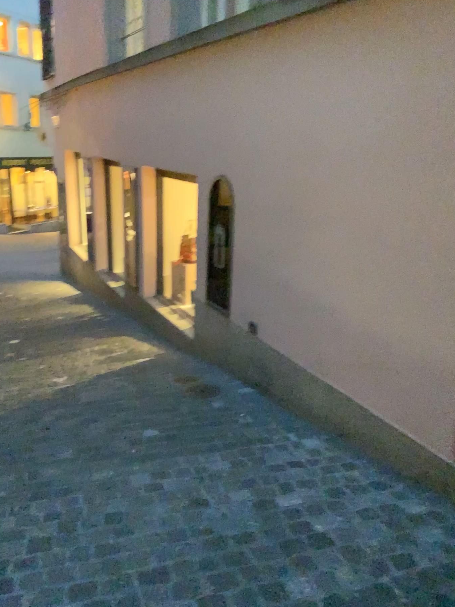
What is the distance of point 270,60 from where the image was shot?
3411mm

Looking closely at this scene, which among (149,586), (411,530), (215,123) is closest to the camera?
(149,586)

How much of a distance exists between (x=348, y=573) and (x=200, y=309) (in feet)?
10.3

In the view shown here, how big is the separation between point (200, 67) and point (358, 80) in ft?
7.06

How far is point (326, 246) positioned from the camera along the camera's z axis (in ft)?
10.1

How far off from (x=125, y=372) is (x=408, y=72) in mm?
3001

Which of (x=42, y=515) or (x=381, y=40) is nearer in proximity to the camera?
(x=42, y=515)

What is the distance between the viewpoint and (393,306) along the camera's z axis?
2.63 meters

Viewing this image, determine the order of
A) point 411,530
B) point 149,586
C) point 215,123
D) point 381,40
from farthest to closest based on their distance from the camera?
point 215,123 > point 381,40 > point 411,530 > point 149,586

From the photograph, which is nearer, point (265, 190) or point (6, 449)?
point (6, 449)

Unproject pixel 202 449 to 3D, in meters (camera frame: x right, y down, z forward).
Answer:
(-0.13, 0.80, 2.93)

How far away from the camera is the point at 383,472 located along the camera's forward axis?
2629mm

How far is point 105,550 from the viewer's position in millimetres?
2071

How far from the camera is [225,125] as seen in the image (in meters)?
4.08

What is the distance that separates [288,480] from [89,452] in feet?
3.61

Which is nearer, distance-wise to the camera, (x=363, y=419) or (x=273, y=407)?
(x=363, y=419)

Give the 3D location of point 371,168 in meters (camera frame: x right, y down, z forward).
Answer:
(0.72, -0.67, 2.66)

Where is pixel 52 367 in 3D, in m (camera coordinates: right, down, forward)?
(-1.47, 0.53, 4.47)

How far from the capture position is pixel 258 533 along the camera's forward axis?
7.09 ft

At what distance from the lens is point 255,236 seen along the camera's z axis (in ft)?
12.5

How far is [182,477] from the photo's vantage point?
103 inches

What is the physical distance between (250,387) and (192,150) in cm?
219

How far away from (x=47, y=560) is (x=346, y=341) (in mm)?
1835
